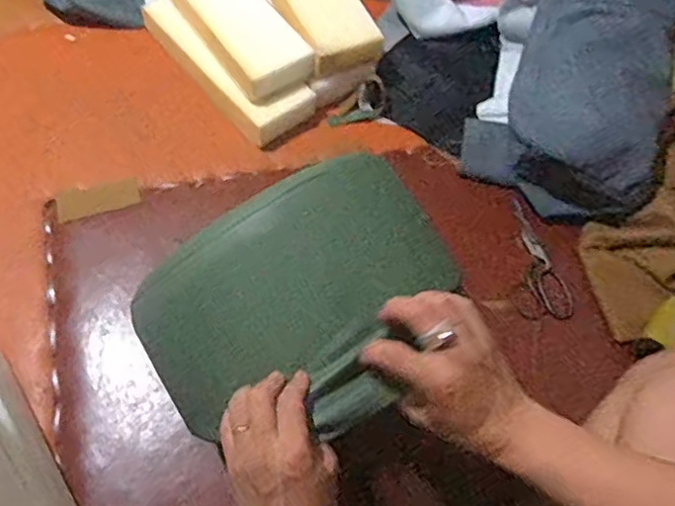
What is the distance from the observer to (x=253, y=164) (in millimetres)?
1018

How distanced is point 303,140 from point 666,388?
642 millimetres

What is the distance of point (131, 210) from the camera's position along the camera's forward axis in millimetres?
948

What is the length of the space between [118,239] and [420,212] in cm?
48.7

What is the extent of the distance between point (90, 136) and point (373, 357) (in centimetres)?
72.5

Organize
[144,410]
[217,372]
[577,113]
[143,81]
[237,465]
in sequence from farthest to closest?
[143,81], [577,113], [144,410], [217,372], [237,465]

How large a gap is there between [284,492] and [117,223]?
0.60 meters

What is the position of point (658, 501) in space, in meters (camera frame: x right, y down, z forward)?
(0.206, 0.162, 0.447)

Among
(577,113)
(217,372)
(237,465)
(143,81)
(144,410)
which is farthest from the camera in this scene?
(143,81)

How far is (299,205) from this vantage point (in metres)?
0.71

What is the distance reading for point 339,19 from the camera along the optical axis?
999 millimetres

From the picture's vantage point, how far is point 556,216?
977mm

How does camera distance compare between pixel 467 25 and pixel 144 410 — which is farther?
pixel 467 25

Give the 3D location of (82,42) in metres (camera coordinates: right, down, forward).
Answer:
(-0.497, -0.413, 1.087)

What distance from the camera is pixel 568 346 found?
0.91 meters

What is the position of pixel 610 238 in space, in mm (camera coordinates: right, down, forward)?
(380, -23, 937)

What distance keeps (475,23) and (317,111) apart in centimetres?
34.0

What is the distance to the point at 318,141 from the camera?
3.426 feet

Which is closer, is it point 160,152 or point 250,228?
point 250,228

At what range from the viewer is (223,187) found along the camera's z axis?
3.278 ft

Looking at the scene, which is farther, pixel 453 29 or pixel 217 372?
pixel 453 29

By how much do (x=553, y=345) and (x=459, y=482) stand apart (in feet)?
0.88

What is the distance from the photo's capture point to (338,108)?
1039 mm
